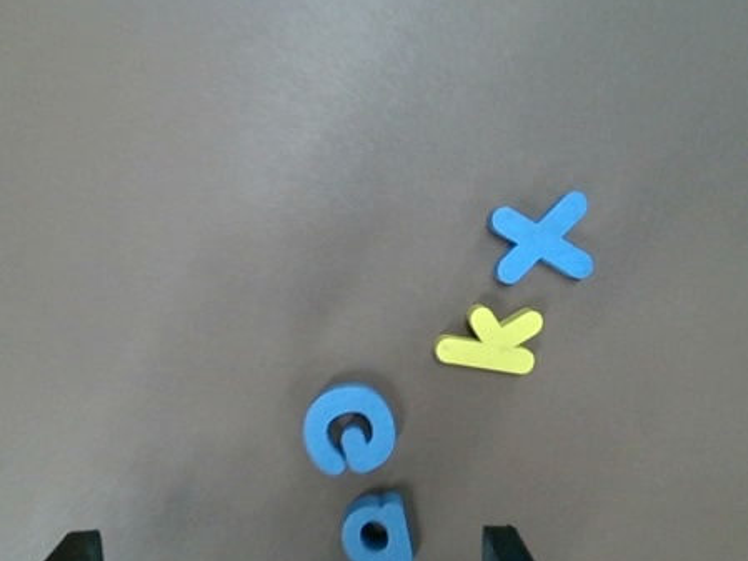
In a swap of the small blue digit at (375, 535) and the blue cross at (538, 242), is the small blue digit at (375, 535)'s trip across the image toward the left or right?
right
If the small blue digit at (375, 535) rolls and bumps the blue cross at (538, 242), does the blue cross at (538, 242) get pushed left or right as the camera sees it?
right
